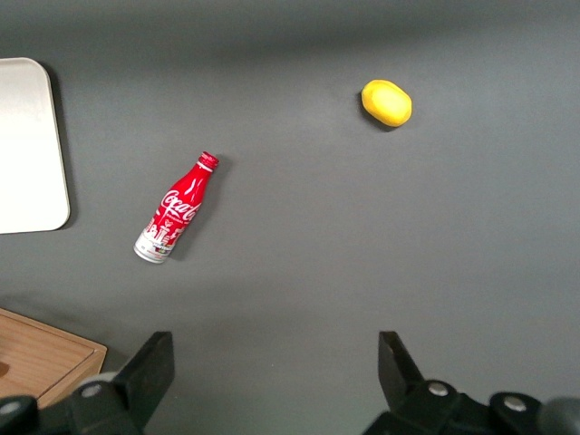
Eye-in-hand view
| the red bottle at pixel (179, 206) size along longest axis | 19.3 centimeters |
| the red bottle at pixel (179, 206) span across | 5.3 centimeters |
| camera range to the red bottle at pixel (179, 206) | 53.3 centimeters |
